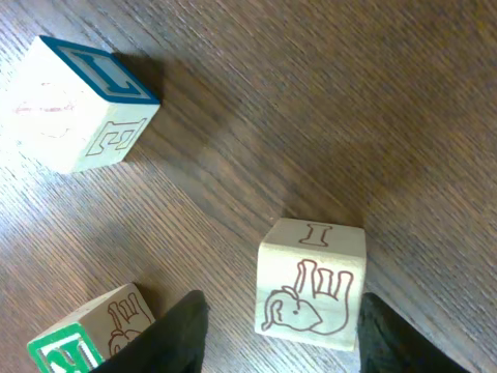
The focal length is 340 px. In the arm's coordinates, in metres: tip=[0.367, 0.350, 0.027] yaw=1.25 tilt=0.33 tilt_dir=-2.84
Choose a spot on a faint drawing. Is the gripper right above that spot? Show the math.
Faint drawing: pixel (296, 312)
Spot straight below the gripper: (281, 304)
Gap right in the image ≈ 0.004 m
Gap up in the image ≈ -0.002 m
Image right, in the arm's axes = (cos(yaw), sin(yaw)) = (cos(1.25), sin(1.25)) = (0.315, 0.949)
Image up, in the arm's axes = (-sin(yaw), cos(yaw)) = (-0.949, 0.315)
Move = gap right × image right + gap up × image up = 0.004 × (0.315, 0.949) + (-0.002) × (-0.949, 0.315) = (0.003, 0.003) m
New position = tip + move = (0.367, 0.350) + (0.003, 0.003) = (0.370, 0.353) m
Distance to move = √(0.003² + 0.003²) = 0.004 m
Lined up (within 0.02 m)? 0.004 < 0.02, so yes
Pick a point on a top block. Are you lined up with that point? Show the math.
Top block: pixel (82, 108)
Spot straight below the gripper: (281, 304)
Gap right in the image ≈ -0.061 m
Gap up in the image ≈ 0.056 m
Image right, in the arm's axes = (cos(yaw), sin(yaw)) = (cos(1.25), sin(1.25)) = (0.315, 0.949)
Image up, in the arm's axes = (-sin(yaw), cos(yaw)) = (-0.949, 0.315)
Move = gap right × image right + gap up × image up = -0.061 × (0.315, 0.949) + 0.056 × (-0.949, 0.315) = (-0.072, -0.040) m
New position = tip + move = (0.367, 0.350) + (-0.072, -0.040) = (0.295, 0.310) m
Distance to move = √((-0.072)² + (-0.040)²) = 0.082 m
Lined up (within 0.02 m)? 0.082 ≥ 0.02, so no
